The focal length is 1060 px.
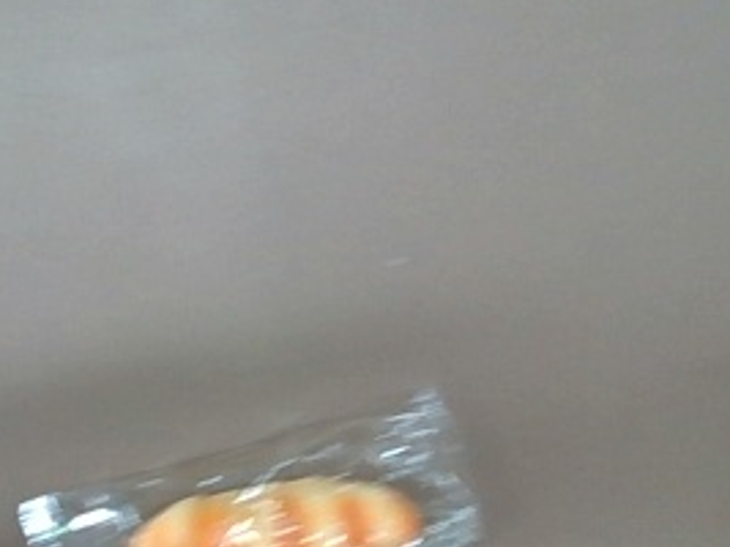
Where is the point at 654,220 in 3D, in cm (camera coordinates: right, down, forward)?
(13.7, -2.4, 54.3)

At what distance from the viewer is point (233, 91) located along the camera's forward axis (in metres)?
0.496

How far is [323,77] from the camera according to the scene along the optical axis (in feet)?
1.653

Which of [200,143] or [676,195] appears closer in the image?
[200,143]

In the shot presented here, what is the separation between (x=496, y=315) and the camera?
1.740 ft

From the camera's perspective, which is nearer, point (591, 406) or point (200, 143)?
point (200, 143)

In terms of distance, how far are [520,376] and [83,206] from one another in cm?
22.7

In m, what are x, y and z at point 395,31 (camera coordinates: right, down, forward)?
(0.012, -0.110, 0.510)

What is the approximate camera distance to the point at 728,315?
555 millimetres

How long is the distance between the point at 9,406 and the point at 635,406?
1.011ft

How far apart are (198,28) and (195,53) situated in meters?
0.011

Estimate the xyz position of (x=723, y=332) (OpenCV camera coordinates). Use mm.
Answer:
(174, 31, 555)

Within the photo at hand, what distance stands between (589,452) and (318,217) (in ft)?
0.594

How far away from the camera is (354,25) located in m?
0.505

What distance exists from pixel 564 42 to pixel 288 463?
0.235 m

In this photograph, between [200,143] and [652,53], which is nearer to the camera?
[200,143]

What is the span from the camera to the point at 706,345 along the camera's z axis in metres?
0.554

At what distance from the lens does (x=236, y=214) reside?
50.0cm

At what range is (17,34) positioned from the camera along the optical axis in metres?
0.473

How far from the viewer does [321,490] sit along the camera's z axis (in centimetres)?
50.2

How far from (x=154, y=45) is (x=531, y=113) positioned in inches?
7.04
